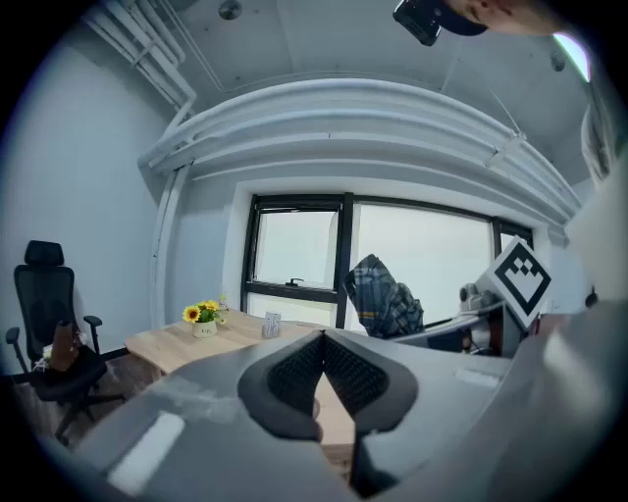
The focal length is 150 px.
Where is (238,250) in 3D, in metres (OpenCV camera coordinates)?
(-0.689, -0.019, 1.231)

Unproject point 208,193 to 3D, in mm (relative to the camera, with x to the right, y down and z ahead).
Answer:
(-1049, -577, 1199)

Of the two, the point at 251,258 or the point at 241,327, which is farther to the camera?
the point at 251,258

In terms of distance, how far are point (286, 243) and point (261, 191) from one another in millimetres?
552

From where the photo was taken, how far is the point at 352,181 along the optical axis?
3.383ft

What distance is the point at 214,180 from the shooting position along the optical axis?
120.8 cm

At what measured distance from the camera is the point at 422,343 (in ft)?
0.34

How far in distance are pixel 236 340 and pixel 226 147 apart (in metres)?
1.30

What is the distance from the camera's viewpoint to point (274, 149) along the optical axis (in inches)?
40.53

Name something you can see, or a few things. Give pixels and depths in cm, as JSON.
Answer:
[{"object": "umbrella", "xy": [384, 300], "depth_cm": 14.9}]

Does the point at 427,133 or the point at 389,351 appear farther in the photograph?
the point at 427,133

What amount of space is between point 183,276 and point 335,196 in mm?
1622

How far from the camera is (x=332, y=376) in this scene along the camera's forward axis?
3.41 inches

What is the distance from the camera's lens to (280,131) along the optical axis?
78.3 cm

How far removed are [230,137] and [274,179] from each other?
0.47 meters

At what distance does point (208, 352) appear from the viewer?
466 mm

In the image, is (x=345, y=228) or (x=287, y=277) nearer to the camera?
(x=345, y=228)

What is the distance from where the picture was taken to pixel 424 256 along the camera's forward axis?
1137 millimetres
